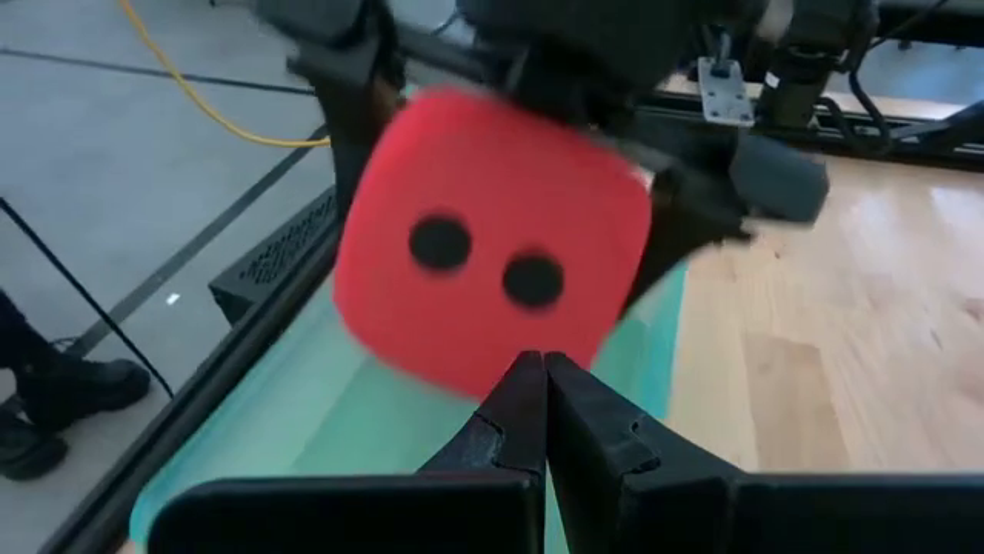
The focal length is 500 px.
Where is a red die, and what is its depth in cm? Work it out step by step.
Location: (497, 228)
Endpoints: (435, 384), (542, 118)
Span in the image = sqrt((542 - 435)^2 + (384 - 118)^2) = 287 px
Physical span ≈ 7.8 cm
Distance = focal length * physical span / span in the image = 500 * 7.8 / 287 = 13.6 cm
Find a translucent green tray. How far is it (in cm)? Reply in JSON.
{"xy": [326, 414], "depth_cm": 28.2}
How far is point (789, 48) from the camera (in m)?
0.479
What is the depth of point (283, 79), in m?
2.694
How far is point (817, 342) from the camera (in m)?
0.324
